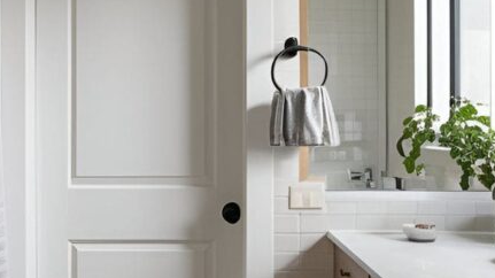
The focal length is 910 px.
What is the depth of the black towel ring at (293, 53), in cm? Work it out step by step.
Opposite edges: (270, 65), (328, 65)
Real size ≈ 18.3 cm
Size in pixels = 328 - 270 = 58 px
Distance from the camera = focal length · real size / size in pixels = 910 · 18.3 / 58 = 287.1 cm
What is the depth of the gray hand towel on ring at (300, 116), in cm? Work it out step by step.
Opposite edges: (269, 120), (336, 120)
Real size ≈ 20.5 cm
Size in pixels = 336 - 269 = 67 px
Distance from the camera = focal length · real size / size in pixels = 910 · 20.5 / 67 = 278.4 cm
